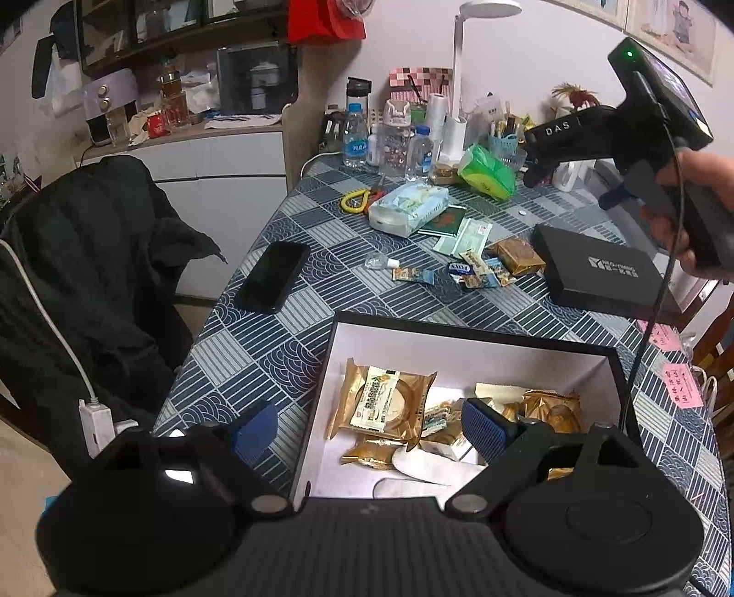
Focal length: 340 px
Q: Could you work out the distance between the spot at pixel (590,264) and the spot at pixel (401,366)? (in mm)
A: around 447 millimetres
Q: The spot at pixel (401,366) is how far from the camera? (in mm)
A: around 370 millimetres
Q: How far off is the spot at pixel (373,424) from whoever took this picture? (in mm)
A: around 305 millimetres
Q: Estimate the distance that separates the spot at pixel (373,424) and the spot at pixel (88,297). (in mm)
A: around 441 millimetres
Q: Give me the depth of the spot at pixel (524,242). (in mm)
A: around 578 millimetres
Q: What depth would a depth sensor at the camera report for the spot at pixel (88,297)? (in mm)
A: around 377 millimetres
Q: Give me the depth of the spot at pixel (590,264). (in mm)
A: around 542 millimetres
Q: Next, the distance between the spot at pixel (353,287) and the spot at pixel (524,242). (in mm)
A: around 330 millimetres
